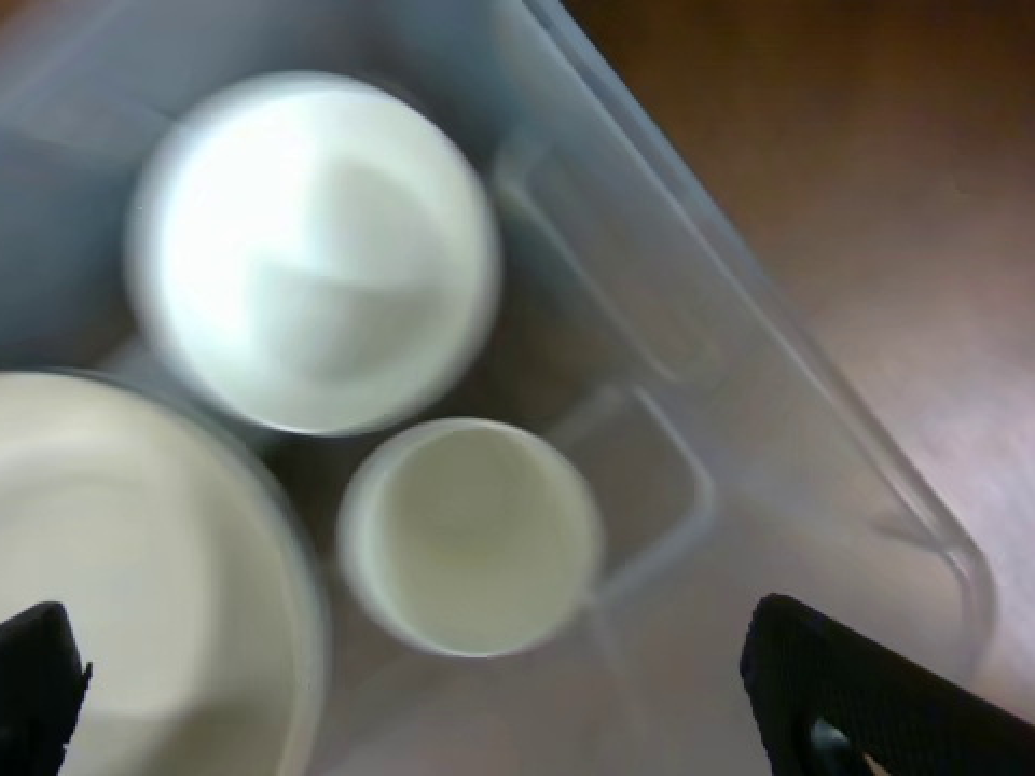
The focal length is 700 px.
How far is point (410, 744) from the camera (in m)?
0.322
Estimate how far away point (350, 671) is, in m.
0.321
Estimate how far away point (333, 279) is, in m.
0.284
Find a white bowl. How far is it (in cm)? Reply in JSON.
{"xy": [315, 246], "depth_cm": 27.9}
